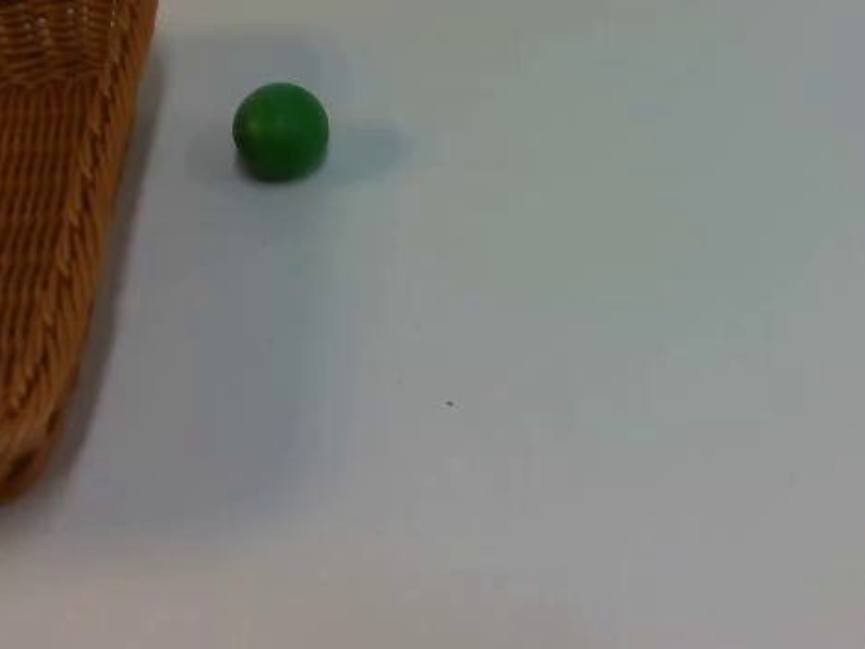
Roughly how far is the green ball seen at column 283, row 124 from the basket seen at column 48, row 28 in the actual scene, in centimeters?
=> 15.6 centimeters.
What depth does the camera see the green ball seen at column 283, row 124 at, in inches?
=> 20.4 inches.
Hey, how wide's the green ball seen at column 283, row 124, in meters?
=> 0.043 meters.
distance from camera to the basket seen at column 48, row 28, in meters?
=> 0.580 meters.
